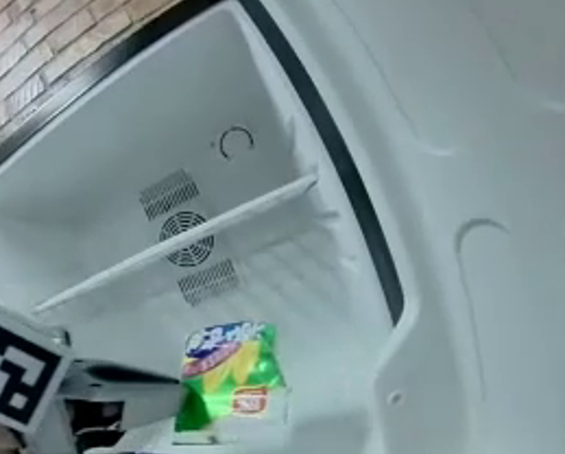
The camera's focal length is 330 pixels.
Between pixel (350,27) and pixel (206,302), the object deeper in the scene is pixel (206,302).
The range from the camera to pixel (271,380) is 24.3 cm.
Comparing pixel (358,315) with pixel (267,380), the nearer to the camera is pixel (267,380).
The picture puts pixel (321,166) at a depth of 26.7 cm.
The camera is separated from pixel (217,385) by 24.4 cm.
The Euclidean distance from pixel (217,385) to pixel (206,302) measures 23.1 cm.
